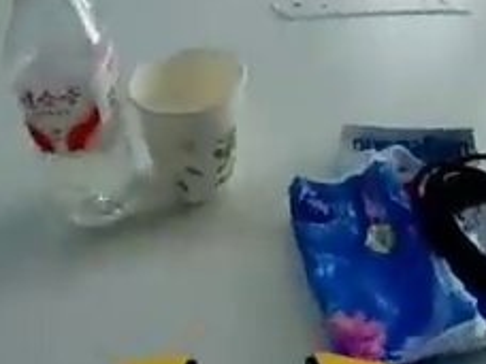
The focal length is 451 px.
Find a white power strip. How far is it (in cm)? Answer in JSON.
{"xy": [369, 5], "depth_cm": 55.2}
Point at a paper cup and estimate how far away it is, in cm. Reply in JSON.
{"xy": [186, 122], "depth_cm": 23.3}
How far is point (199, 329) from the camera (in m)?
0.218
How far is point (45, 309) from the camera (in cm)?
22.1
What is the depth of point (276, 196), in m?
0.290
